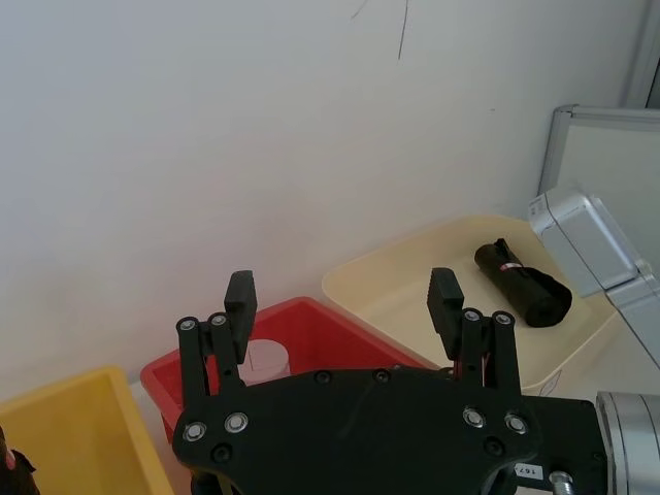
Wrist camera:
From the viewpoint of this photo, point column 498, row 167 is 26.7 inches away.
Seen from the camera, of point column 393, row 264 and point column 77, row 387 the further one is point column 393, row 264.
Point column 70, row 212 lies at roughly 13.0 inches from the camera.
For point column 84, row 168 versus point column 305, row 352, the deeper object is point column 305, row 352.
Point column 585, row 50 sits 28.2 inches from the camera.
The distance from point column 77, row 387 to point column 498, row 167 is 25.6 inches.
